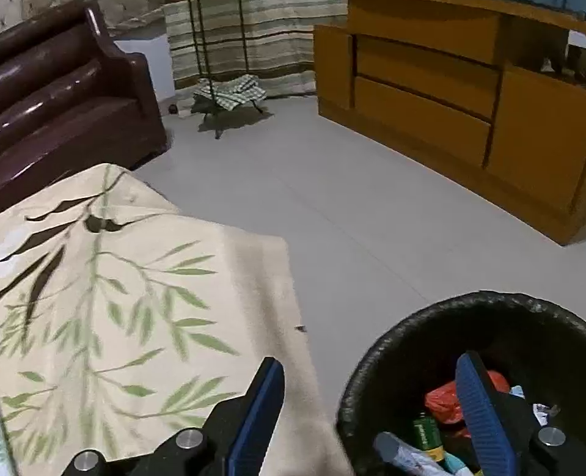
Input: From where this photo was taken, how far away is the spot at (x=346, y=139) in cm? Roughly is fine. Format: JSON
Output: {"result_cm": 165}
Input: What's the camera's distance to the spot at (x=243, y=459) in cm? Roughly is fine. Format: JSON
Output: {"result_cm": 7}
Input: Would you say the spot at (x=455, y=334) sits under 68 cm away from the camera? Format: JSON
Output: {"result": true}
Input: Estimate how far from the lens the spot at (x=173, y=120) is. Report lengths in cm. Roughly is fine. Format: JSON
Output: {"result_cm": 222}
Input: Which is nearer to the camera, would you say: the spot at (x=278, y=299) or the spot at (x=490, y=344)? Format: JSON
Output: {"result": "spot at (x=278, y=299)"}
Input: Where along the depth axis is the spot at (x=185, y=206), counting from the camera in cm? Roughly is fine. Format: JSON
Output: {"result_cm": 142}
